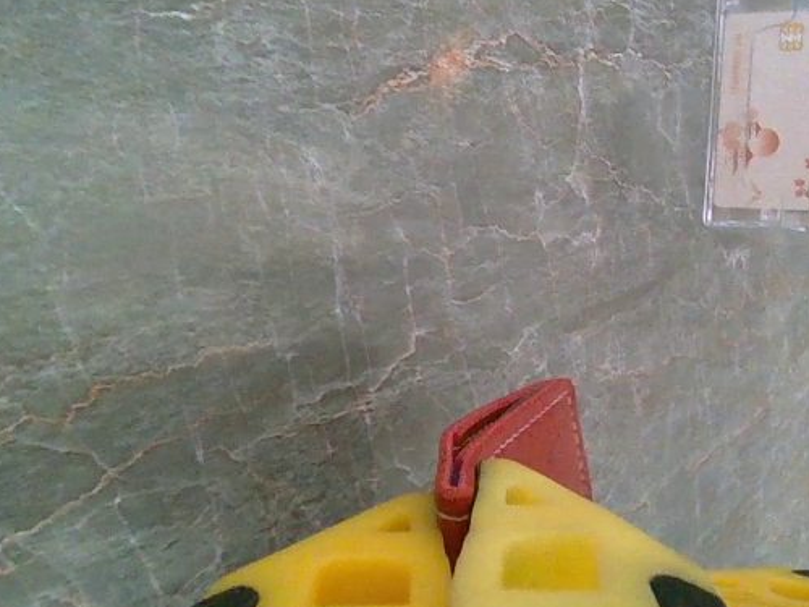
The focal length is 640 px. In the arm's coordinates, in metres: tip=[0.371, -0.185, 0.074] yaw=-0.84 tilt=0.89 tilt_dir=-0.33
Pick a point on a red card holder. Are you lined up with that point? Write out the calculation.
Red card holder: at (528, 439)
Spot straight below the gripper: (249, 423)
Error right in the image ~ 0.025 m
Error up in the image ~ 0.002 m
Image right, in the arm's axes = (cos(yaw), sin(yaw)) = (cos(-0.84), sin(-0.84)) = (0.667, -0.745)
Image up, in the arm's axes = (-sin(yaw), cos(yaw)) = (0.745, 0.667)
Move = error right * image right + error up * image up = 0.025 * (0.667, -0.745) + 0.002 * (0.745, 0.667) = (0.018, -0.017) m
Goal = tip + move = (0.371, -0.185) + (0.018, -0.017) = (0.389, -0.202) m
Length of the move = sqrt(0.018**2 + (-0.017)**2) = 0.025 m
Lined up (within 0.02 m)? 0.025 >= 0.02, so no
